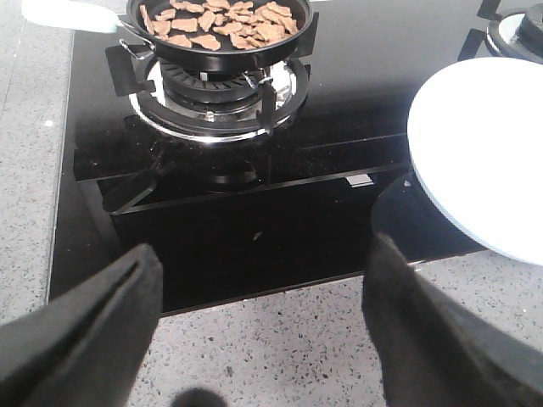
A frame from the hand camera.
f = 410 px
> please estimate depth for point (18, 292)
0.283 m
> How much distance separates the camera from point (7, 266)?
0.295 m
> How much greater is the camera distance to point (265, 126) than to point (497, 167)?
0.070 m
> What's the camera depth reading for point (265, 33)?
0.368 m
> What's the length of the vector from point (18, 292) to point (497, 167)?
0.353 m
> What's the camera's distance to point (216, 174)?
0.359 m
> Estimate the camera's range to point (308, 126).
0.406 m
